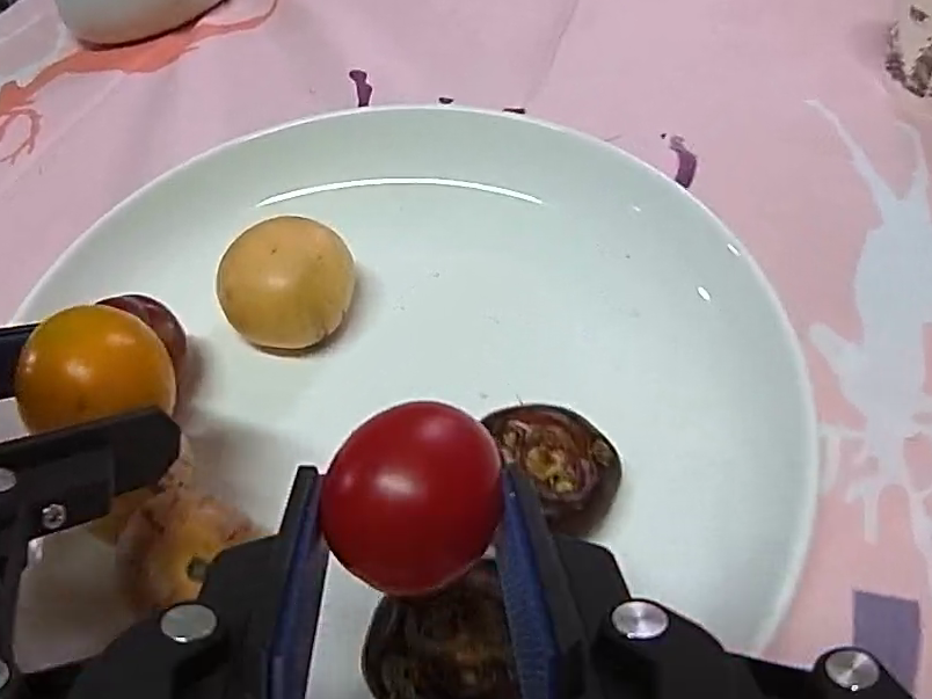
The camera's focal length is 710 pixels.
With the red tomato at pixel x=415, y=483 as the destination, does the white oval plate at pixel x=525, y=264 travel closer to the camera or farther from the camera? closer
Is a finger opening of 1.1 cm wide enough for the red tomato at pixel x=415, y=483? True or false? false
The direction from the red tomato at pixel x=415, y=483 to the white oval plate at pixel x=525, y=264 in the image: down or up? up
